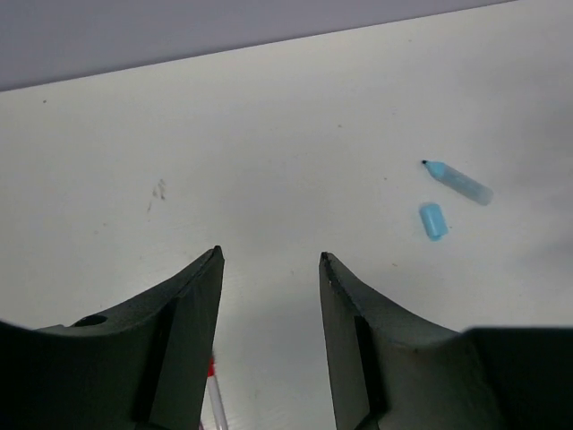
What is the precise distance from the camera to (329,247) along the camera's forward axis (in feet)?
1.394

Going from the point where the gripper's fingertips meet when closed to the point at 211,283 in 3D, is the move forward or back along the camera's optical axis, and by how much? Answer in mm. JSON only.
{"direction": "back", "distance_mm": 22}

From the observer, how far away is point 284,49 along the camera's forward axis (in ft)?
1.612

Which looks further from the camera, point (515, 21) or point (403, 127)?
point (515, 21)

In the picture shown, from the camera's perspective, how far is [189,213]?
413 mm

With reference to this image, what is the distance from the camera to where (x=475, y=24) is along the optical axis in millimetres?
547

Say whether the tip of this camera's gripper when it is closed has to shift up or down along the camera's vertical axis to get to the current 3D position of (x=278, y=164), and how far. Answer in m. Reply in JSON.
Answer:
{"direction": "up", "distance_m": 0.085}

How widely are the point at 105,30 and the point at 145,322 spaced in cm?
43.2

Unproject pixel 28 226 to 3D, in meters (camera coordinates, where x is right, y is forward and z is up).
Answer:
(-0.287, 0.386, -0.010)

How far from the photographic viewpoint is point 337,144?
1.514 ft

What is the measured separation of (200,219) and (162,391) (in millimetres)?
344

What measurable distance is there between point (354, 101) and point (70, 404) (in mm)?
486

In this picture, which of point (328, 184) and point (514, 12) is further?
point (514, 12)

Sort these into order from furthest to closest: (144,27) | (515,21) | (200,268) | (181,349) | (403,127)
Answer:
(515,21)
(403,127)
(144,27)
(200,268)
(181,349)

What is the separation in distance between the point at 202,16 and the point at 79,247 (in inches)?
12.04

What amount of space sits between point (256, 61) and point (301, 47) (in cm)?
7.0

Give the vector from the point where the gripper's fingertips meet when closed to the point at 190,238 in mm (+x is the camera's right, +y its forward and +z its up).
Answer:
(-104, 257, -7)

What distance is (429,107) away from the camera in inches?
19.51

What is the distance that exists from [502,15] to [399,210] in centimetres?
39.2

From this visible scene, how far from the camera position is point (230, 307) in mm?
393

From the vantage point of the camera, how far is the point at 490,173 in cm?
48.1

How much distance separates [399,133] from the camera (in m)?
0.478

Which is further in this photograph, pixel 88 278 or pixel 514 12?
pixel 514 12

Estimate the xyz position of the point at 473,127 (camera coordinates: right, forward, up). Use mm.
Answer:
(268, 497, 128)

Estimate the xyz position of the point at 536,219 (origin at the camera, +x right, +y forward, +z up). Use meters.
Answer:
(0.343, 0.473, -0.002)

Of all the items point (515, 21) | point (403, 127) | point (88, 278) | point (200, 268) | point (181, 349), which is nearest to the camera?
point (181, 349)

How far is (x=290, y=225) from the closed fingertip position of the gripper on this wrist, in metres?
0.277
